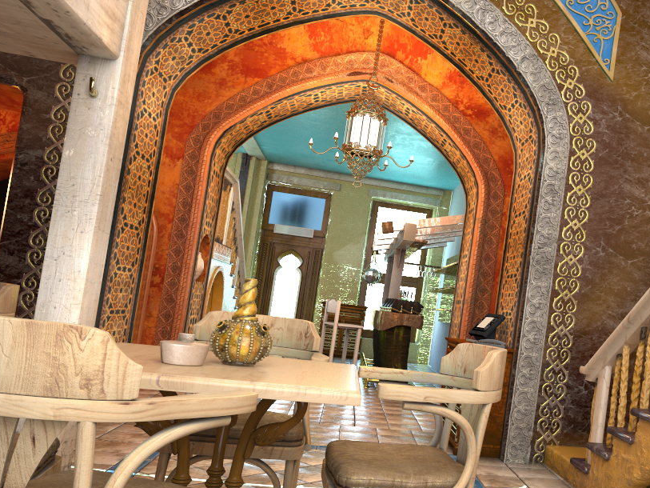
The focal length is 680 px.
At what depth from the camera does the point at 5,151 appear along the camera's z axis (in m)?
9.70

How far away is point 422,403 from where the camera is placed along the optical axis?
253 cm

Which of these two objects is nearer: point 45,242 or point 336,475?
point 336,475

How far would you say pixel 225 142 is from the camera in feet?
33.2

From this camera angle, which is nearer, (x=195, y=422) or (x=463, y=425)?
(x=195, y=422)

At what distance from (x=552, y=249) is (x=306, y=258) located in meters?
11.7

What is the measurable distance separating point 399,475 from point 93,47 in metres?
2.84

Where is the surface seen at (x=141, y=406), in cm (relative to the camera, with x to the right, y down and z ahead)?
(-41, 38, 176)

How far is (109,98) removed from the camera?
4260mm

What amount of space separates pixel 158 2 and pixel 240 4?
707mm

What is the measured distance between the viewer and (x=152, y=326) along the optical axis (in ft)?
31.1

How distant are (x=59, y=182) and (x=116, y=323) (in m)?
2.87

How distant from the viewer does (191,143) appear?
9.65 m

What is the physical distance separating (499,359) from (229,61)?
309 inches

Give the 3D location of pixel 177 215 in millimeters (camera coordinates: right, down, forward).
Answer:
(-1796, -343, 9569)

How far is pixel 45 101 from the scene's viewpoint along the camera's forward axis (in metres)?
6.47

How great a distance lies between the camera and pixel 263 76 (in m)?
9.72

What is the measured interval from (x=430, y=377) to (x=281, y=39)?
7293mm

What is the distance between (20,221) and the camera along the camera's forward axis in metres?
6.39

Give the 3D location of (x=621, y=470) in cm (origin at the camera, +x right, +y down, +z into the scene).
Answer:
(202, 157, 431)

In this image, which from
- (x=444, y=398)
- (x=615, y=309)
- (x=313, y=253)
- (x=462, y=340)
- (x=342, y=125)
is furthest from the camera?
(x=313, y=253)

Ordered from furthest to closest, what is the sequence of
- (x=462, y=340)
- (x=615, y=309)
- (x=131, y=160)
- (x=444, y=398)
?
(x=462, y=340) > (x=131, y=160) > (x=615, y=309) > (x=444, y=398)
